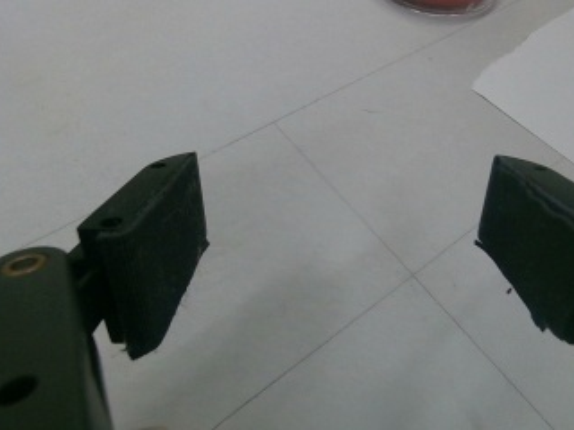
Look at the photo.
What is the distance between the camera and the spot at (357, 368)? ~12.2 centimetres.
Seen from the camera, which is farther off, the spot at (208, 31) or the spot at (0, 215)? The spot at (208, 31).
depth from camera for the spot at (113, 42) ~20.8 centimetres.
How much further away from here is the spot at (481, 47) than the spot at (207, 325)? ~7.4 centimetres.
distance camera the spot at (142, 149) ~17.0 centimetres.
